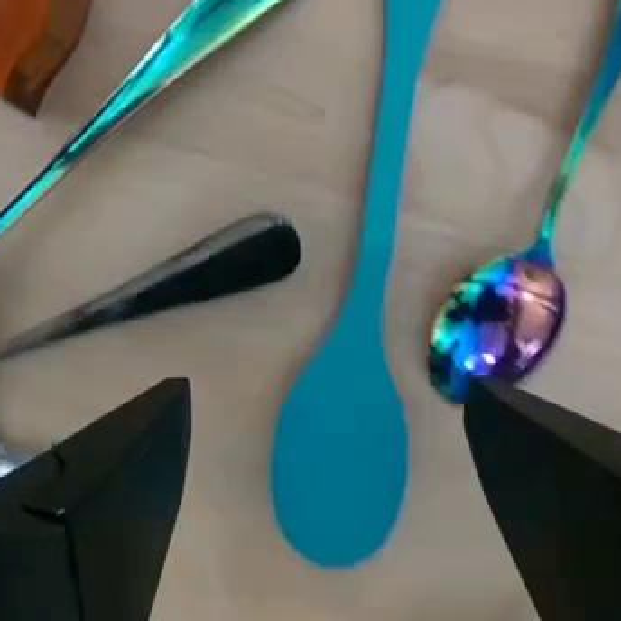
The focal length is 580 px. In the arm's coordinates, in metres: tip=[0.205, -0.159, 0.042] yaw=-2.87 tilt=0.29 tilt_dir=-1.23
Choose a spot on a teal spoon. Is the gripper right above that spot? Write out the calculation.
Teal spoon: pixel (385, 242)
Going straight down, the gripper lands at: (313, 356)
Gap right in the image ≈ 0.019 m
Gap up in the image ≈ 0.030 m
Image right, in the arm's axes = (cos(yaw), sin(yaw)) = (cos(-2.87), sin(-2.87)) = (-0.963, -0.268)
Image up, in the arm's axes = (-sin(yaw), cos(yaw)) = (0.268, -0.963)
Move = gap right × image right + gap up × image up = 0.019 × (-0.963, -0.268) + 0.030 × (0.268, -0.963) = (-0.010, -0.034) m
Goal = tip + move = (0.205, -0.159) + (-0.010, -0.034) = (0.195, -0.193) m
Length of the move = √((-0.010)² + (-0.034)²) = 0.035 m
Lined up (within 0.02 m)? 0.035 ≥ 0.02, so no
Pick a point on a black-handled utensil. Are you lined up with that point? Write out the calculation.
Black-handled utensil: pixel (143, 296)
Going straight down, the gripper lands at: (313, 356)
Gap right in the image ≈ -0.045 m
Gap up in the image ≈ 0.017 m
Image right, in the arm's axes = (cos(yaw), sin(yaw)) = (cos(-2.87), sin(-2.87)) = (-0.963, -0.268)
Image up, in the arm's axes = (-sin(yaw), cos(yaw)) = (0.268, -0.963)
Move = gap right × image right + gap up × image up = -0.045 × (-0.963, -0.268) + 0.017 × (0.268, -0.963) = (0.048, -0.004) m
Goal = tip + move = (0.205, -0.159) + (0.048, -0.004) = (0.253, -0.163) m
Length of the move = √(0.048² + (-0.004)²) = 0.048 m
Lined up (within 0.02 m)? 0.048 ≥ 0.02, so no
